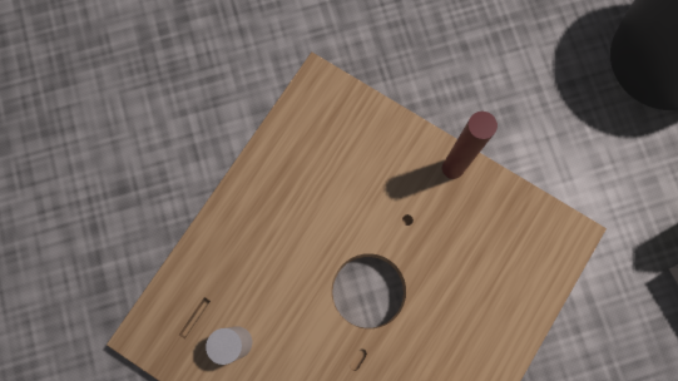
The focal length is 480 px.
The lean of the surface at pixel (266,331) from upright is 90°.
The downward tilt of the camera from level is 76°.
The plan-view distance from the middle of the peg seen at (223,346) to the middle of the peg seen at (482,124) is 16 centimetres.
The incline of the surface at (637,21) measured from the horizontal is 85°.
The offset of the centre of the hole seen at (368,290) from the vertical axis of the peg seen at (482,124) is 9 centimetres.
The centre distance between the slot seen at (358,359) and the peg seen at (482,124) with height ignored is 13 centimetres.
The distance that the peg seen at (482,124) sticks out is 7 centimetres.
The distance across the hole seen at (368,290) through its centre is 4 centimetres.
